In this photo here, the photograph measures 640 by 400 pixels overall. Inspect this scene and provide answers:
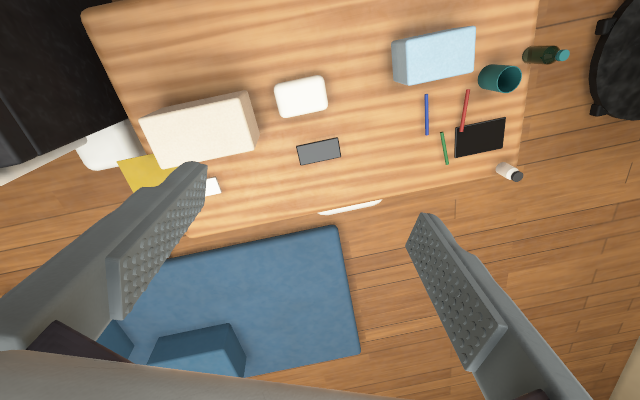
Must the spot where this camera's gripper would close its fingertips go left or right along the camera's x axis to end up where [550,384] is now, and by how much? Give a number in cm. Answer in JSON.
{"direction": "right", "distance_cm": 5.9}

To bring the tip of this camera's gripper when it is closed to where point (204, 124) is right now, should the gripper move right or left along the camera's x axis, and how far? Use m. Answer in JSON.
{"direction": "left", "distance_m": 0.289}

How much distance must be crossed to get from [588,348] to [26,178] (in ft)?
12.970

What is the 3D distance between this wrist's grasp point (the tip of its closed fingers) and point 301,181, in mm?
870

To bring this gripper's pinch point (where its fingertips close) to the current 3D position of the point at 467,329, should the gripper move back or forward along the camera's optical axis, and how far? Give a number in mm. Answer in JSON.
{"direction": "back", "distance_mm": 47}

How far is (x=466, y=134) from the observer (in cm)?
97.8

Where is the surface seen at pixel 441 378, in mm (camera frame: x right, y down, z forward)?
(1001, 1470, 2420)

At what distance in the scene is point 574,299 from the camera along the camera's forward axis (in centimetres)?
211.8

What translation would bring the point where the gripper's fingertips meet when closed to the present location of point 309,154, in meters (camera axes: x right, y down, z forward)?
(-0.031, -0.153, 0.815)

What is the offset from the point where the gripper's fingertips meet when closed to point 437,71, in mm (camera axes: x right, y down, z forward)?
(308, -338, 617)

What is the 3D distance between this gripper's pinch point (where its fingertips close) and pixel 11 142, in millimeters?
814

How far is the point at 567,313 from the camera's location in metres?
2.182

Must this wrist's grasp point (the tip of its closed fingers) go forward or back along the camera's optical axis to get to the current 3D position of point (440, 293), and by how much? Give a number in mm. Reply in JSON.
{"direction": "back", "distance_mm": 29}

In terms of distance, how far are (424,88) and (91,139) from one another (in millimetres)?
1147

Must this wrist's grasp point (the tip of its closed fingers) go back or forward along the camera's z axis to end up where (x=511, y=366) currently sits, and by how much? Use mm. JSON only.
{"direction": "back", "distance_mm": 63}

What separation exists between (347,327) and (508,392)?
6.625ft

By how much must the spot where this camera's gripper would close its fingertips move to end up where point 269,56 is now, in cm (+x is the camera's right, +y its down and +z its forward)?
(-14.0, -40.9, 68.2)

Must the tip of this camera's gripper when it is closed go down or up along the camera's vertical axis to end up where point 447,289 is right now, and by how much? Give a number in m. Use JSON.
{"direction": "down", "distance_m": 0.030}

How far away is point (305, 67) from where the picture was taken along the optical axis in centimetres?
85.0

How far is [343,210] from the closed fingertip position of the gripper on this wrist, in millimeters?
1233
